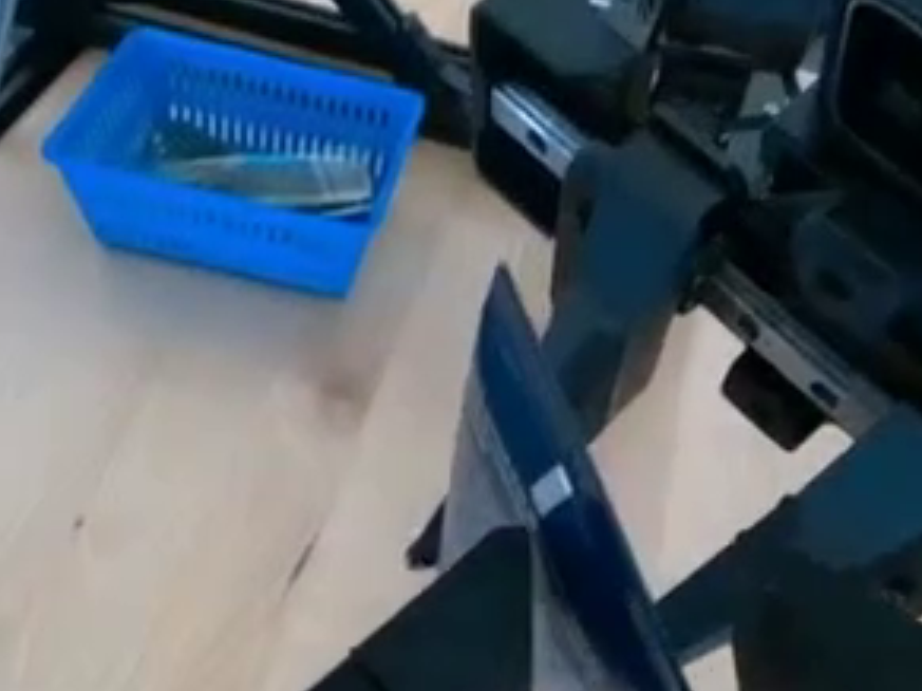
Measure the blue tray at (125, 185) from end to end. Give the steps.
Real span ≈ 15.8 cm
Endpoints: (63, 118), (388, 199)
Apparent span = √((388 - 63)² + (199 - 118)²) = 335 px
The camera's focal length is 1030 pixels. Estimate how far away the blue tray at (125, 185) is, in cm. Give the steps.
Depth = focal length × real span / apparent span = 1030 × 15.8 / 335 = 48.6 cm
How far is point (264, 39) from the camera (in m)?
0.62
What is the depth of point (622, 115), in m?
0.22
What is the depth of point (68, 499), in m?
0.41
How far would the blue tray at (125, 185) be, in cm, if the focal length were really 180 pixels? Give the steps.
Depth = focal length × real span / apparent span = 180 × 15.8 / 335 = 8.5 cm
